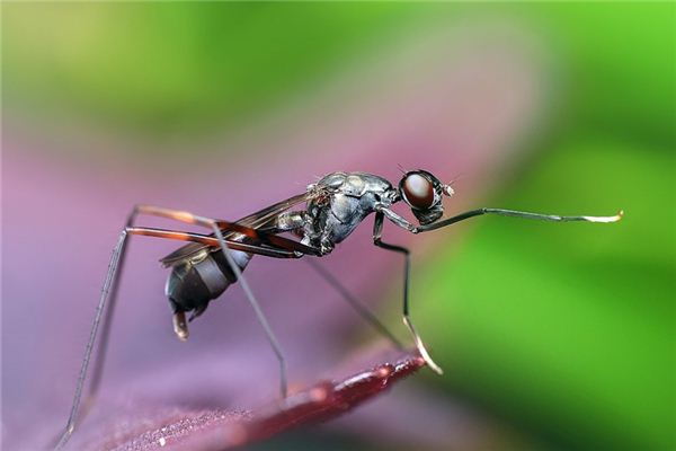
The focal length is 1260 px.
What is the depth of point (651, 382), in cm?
3.1
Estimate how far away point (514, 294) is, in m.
0.033
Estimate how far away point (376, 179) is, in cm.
3.7
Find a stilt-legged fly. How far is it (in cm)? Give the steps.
Pixel: (268, 238)
Edges: (97, 310), (620, 215)
Apparent size = √((620 − 97)² + (310 − 215)²) = 532 px
Actual size ≈ 1.5 cm
Distance = focal length × actual size / apparent size = 1260 × 1.5 / 532 = 3.6 cm
